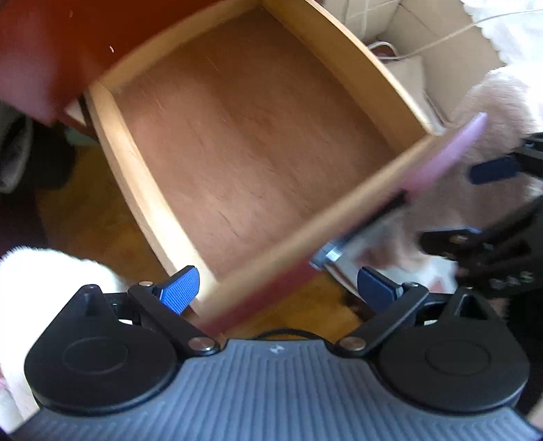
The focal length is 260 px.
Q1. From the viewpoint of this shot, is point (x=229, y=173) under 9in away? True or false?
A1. false

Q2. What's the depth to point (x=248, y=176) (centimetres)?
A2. 30.5cm

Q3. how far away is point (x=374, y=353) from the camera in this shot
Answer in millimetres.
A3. 59mm

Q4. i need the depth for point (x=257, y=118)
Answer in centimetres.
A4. 30.9cm

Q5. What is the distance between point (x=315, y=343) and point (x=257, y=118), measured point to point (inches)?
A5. 11.6in

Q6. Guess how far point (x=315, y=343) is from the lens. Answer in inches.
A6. 2.6in

